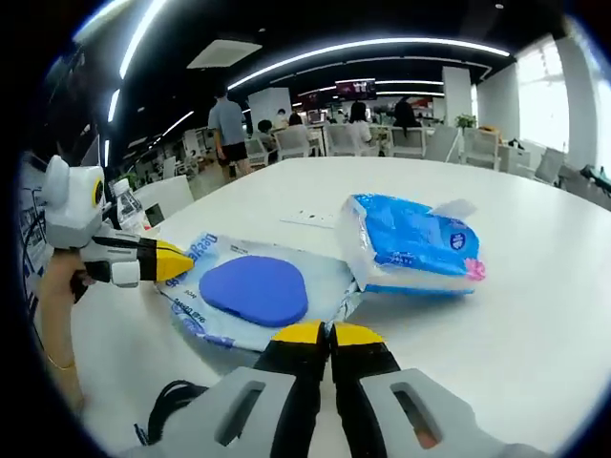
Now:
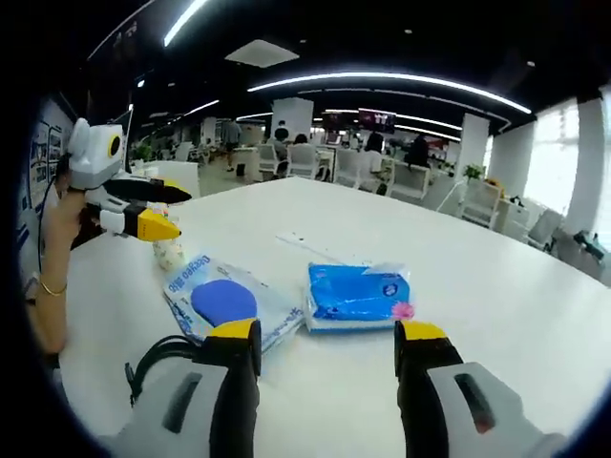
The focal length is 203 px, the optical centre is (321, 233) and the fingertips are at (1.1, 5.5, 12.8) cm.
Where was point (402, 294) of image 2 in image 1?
[471, 247]
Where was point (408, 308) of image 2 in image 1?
[478, 266]
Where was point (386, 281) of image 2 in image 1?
[452, 229]
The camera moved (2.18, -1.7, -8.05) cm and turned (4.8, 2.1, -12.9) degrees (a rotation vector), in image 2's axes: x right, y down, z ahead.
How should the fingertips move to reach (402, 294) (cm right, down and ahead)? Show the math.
Match in image 1: (471, 247)
Lens distortion: too large to triangulate
Depth ≈ 24.3 cm
Right of the camera ≈ 10.6 cm
Down from the camera ≈ 8.0 cm
Offset = (right, down, depth) - fingertips = (10.6, 8.0, 24.3) - (1.1, 5.5, 12.8) = (9.5, 2.5, 11.5) cm
Between the fingers? no
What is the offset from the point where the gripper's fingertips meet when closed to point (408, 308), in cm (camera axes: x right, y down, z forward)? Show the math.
Match in image 1: (478, 266)
Lens distortion: too large to triangulate
Depth ≈ 23.3 cm
Right of the camera ≈ 11.2 cm
Down from the camera ≈ 9.7 cm
Offset = (right, down, depth) - fingertips = (11.2, 9.7, 23.3) - (1.1, 5.5, 12.8) = (10.1, 4.2, 10.5) cm
Between the fingers? no
